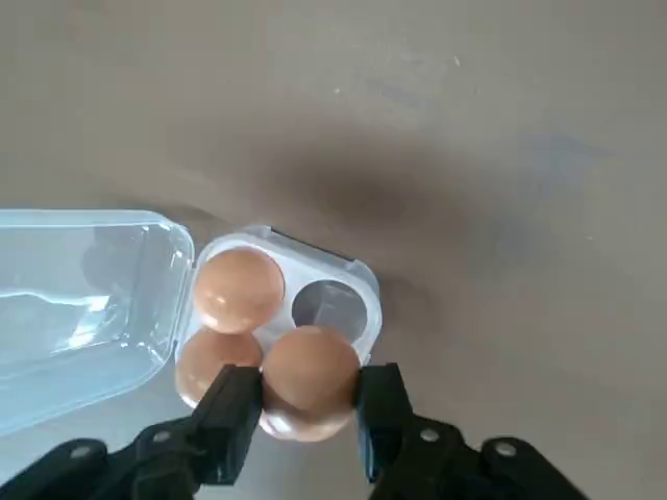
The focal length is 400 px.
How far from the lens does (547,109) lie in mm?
201

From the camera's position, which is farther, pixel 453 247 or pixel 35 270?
pixel 453 247

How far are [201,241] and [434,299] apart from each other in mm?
144

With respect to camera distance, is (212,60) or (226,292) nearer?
(226,292)

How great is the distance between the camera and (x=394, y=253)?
233mm

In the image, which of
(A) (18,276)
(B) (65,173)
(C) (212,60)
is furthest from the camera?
(B) (65,173)

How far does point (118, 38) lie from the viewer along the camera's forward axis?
21.6 cm

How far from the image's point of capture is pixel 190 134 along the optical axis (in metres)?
0.227

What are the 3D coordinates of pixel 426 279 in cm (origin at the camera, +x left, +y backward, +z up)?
(-5.2, -23.5, -1.5)

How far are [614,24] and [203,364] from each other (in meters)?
0.258

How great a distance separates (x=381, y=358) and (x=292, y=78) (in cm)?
17.2

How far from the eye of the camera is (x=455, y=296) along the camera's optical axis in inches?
9.29

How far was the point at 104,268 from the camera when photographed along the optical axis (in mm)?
204

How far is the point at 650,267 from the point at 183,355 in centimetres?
25.6

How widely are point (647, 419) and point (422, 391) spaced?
136 millimetres

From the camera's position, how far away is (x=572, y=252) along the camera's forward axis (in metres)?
0.220

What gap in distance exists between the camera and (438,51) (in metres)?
0.199

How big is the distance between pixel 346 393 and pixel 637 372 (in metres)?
0.207

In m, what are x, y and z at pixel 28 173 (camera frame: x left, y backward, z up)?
(0.190, -0.247, 0.050)

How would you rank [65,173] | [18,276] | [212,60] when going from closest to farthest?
[18,276]
[212,60]
[65,173]

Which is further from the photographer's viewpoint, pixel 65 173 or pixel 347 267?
pixel 65 173

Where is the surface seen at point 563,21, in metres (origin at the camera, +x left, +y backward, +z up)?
(-0.107, -0.189, 0.110)

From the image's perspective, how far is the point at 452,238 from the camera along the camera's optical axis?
8.89 inches
